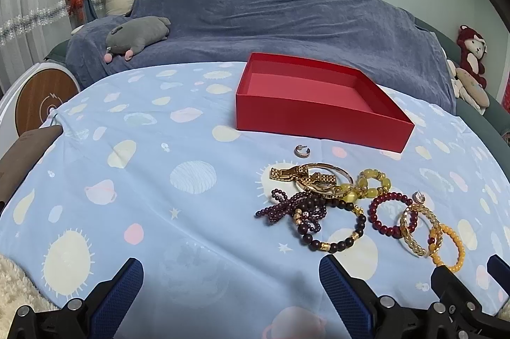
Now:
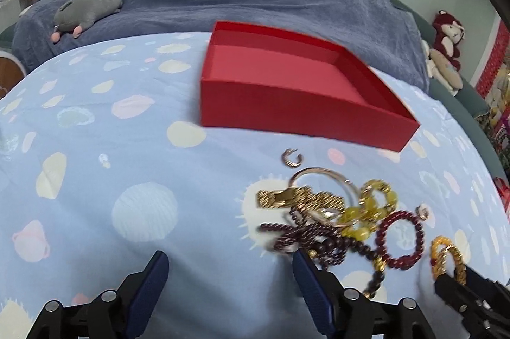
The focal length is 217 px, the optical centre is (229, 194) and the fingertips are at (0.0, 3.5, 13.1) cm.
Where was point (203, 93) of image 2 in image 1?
[237, 104]
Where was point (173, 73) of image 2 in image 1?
[218, 94]
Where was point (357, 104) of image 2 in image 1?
[360, 111]
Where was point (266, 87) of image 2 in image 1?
[286, 100]
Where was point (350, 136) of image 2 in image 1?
[354, 138]
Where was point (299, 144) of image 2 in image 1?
[309, 143]
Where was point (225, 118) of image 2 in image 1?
[254, 123]
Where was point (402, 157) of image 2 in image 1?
[405, 157]
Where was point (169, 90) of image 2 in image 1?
[214, 105]
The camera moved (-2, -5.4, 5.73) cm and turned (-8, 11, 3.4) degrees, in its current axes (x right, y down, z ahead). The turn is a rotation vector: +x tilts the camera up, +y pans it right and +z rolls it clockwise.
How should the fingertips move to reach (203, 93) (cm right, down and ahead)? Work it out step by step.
In image 1: (237, 104)
Lens distortion: small
Corrected for the turn = (237, 104) rotated by (8, -11, -3.4) degrees = (187, 65)
Parallax in y = 65 - 93 = -28 px
Pixels from centre = 65 - 194 = -129 px
Depth = (focal length × move down - pixels from centre × move ahead) / parallax = (217 × (-5.4) - (-129) × 5.73) / (-28) = (-1171.8 - (-739.17)) / (-28) = -432.63 / (-28) = 15.5 cm
Right of the camera ≈ -2.0 cm
Down from the camera ≈ -7.9 cm
Offset = (right, down, depth) - fingertips = (-2.0, -7.9, 15.5) - (0.0, 3.5, 13.1) = (-2.0, -11.4, 2.4) cm
Would closing now pinch that exact spot? no
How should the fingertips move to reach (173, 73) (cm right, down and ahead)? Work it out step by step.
In image 1: (218, 94)
Lens distortion: too large to triangulate
Estimated depth ≈ 24.5 cm
Right of the camera ≈ -7.3 cm
Down from the camera ≈ -15.8 cm
Offset = (right, down, depth) - fingertips = (-7.3, -15.8, 24.5) - (0.0, 3.5, 13.1) = (-7.3, -19.3, 11.4) cm
Would closing now pinch that exact spot? no
